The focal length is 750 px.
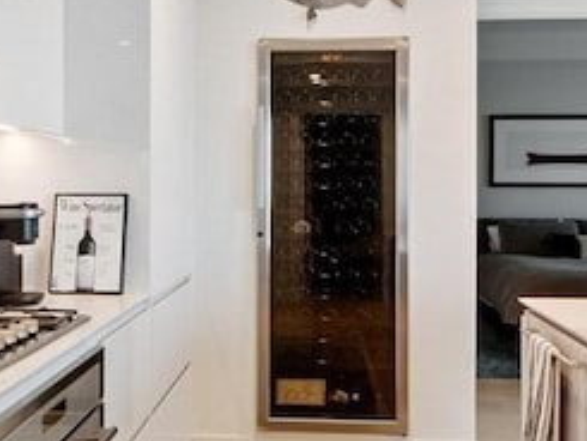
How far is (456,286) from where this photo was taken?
11.1 feet

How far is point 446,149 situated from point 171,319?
1.46 metres

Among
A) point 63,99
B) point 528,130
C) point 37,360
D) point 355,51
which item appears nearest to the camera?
point 37,360

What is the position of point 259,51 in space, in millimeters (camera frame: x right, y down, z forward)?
(-153, -764, 3401)

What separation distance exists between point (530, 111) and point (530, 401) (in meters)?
5.42

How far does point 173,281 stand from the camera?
2.95m

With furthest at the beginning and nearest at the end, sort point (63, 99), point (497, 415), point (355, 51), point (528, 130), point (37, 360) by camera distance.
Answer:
point (528, 130), point (497, 415), point (355, 51), point (63, 99), point (37, 360)

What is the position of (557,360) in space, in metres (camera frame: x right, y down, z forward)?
(0.70, 0.37, 1.98)

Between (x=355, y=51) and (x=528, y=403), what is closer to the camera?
(x=528, y=403)

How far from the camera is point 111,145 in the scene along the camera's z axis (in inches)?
104

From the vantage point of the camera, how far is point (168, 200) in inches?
116

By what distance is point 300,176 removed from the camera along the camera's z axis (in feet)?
11.3

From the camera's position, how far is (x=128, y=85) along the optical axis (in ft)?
8.57

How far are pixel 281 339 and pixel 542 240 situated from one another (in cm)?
401

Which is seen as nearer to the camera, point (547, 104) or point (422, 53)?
point (422, 53)

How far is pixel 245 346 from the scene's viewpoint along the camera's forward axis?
347 centimetres

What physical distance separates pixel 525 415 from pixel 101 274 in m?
1.46

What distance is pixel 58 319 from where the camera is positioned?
1.92 m

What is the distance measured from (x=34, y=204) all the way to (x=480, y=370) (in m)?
3.65

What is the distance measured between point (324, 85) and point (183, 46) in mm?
671

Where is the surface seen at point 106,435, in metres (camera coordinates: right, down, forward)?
(-0.49, 0.57, 1.97)

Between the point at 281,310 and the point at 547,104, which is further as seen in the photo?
the point at 547,104

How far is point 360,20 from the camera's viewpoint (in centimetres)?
339
